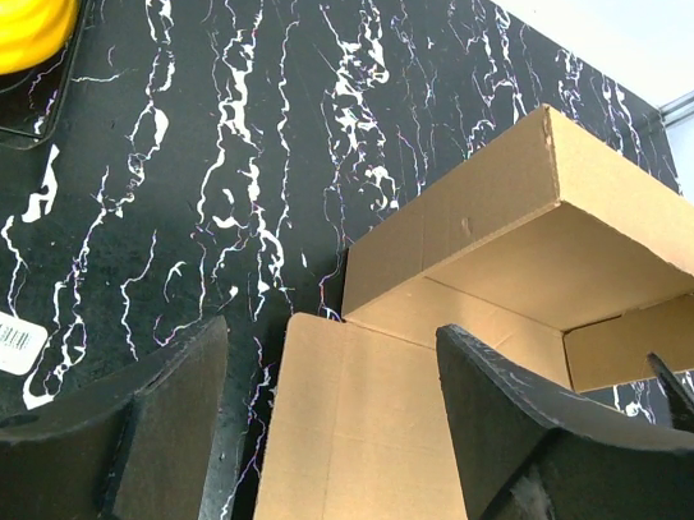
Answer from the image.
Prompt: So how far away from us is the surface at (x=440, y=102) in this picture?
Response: ~19.9 in

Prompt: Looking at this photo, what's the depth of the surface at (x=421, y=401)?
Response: ~14.7 in

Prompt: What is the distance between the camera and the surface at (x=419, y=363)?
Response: ~15.1 in

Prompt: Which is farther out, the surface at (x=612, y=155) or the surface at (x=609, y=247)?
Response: the surface at (x=609, y=247)

